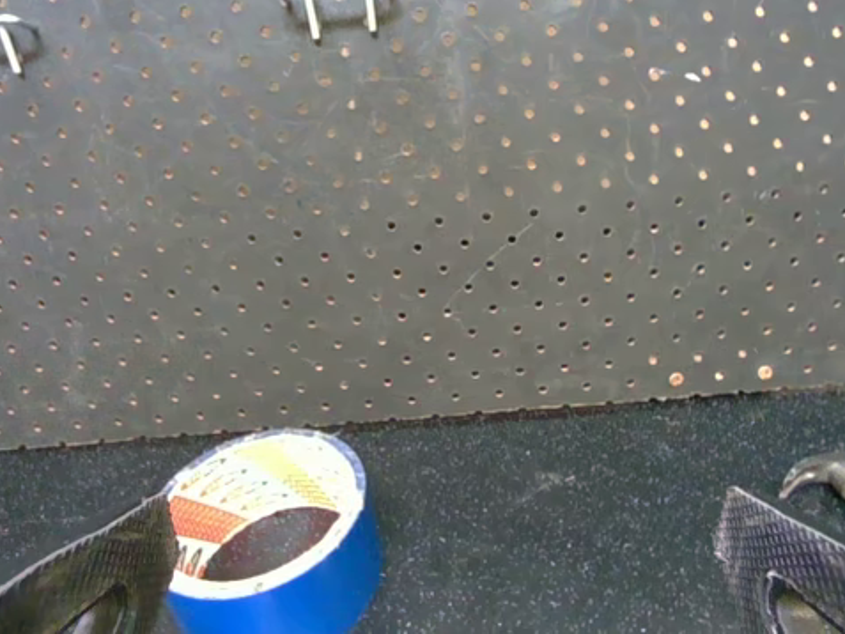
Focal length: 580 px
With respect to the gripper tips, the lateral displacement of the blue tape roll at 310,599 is 5.3 cm to the left.
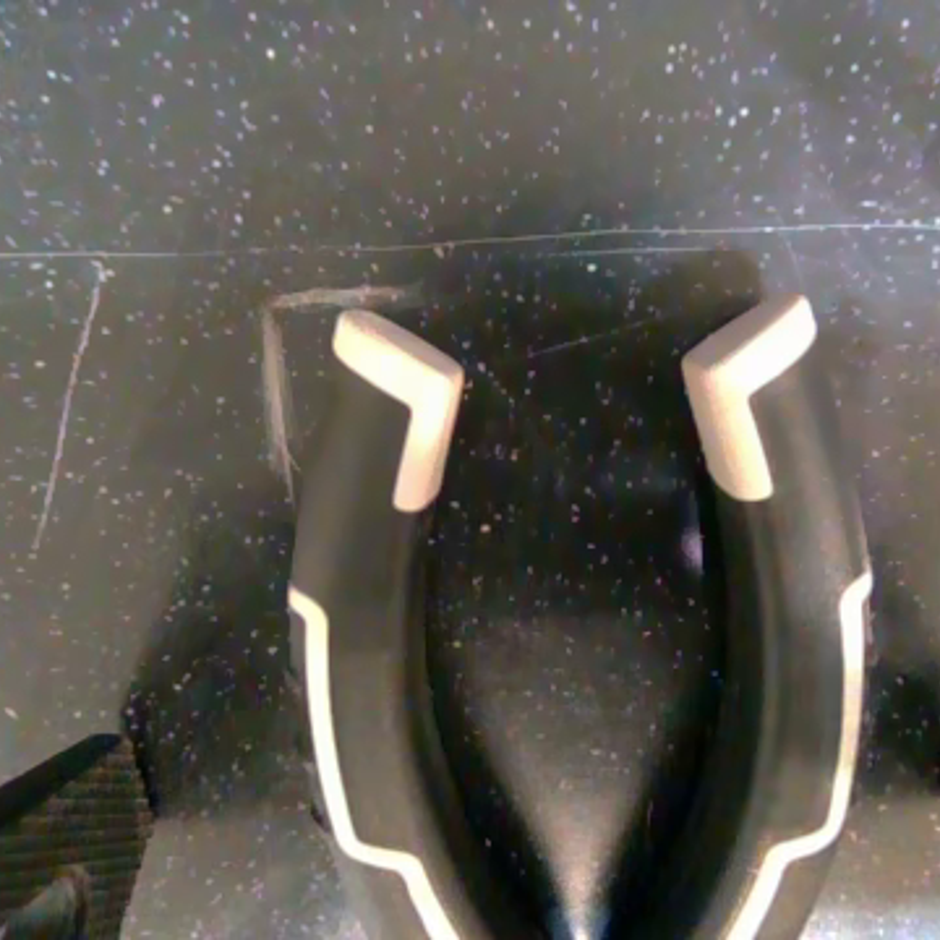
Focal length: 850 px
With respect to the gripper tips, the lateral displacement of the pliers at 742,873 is 2.1 cm to the right.
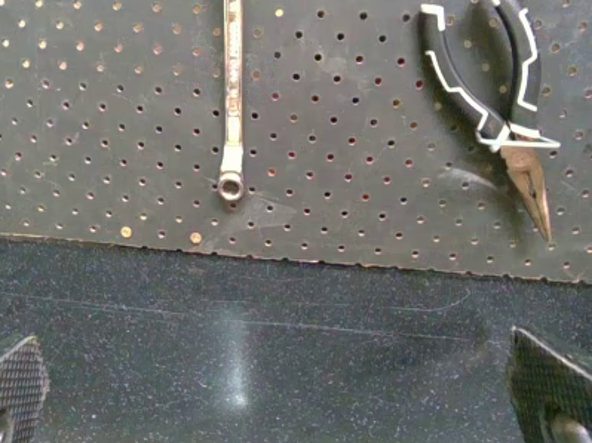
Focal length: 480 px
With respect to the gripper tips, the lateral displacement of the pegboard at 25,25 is 17.4 cm to the left.
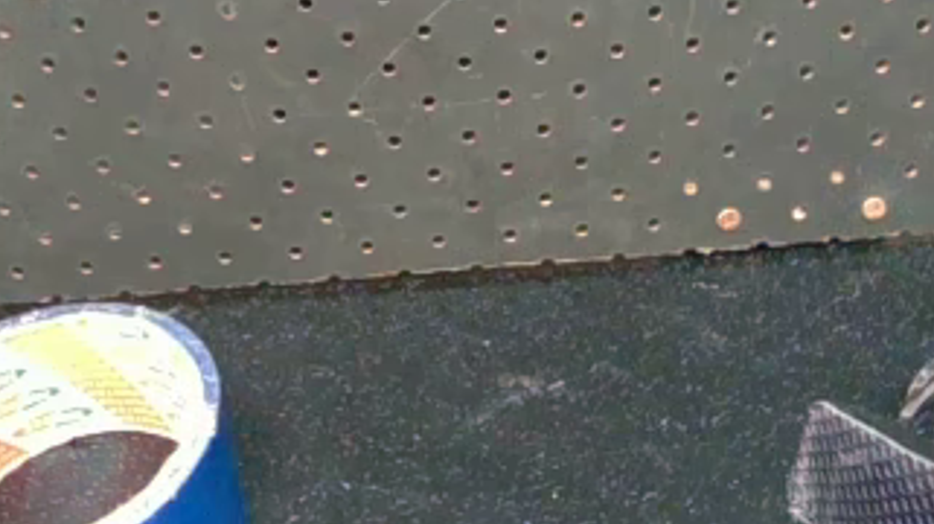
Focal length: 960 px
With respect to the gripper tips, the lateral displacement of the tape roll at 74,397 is 8.7 cm to the left.
